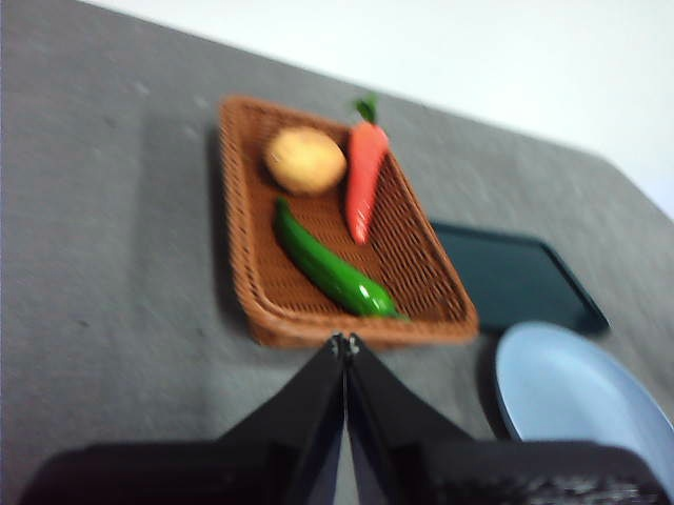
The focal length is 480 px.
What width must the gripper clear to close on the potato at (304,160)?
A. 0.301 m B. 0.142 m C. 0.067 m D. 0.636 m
C.
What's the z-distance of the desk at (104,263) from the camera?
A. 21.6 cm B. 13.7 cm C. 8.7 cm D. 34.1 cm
D.
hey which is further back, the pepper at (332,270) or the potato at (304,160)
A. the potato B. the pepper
A.
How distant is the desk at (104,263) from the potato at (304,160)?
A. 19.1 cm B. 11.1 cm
A.
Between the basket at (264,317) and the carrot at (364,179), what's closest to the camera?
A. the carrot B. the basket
B.
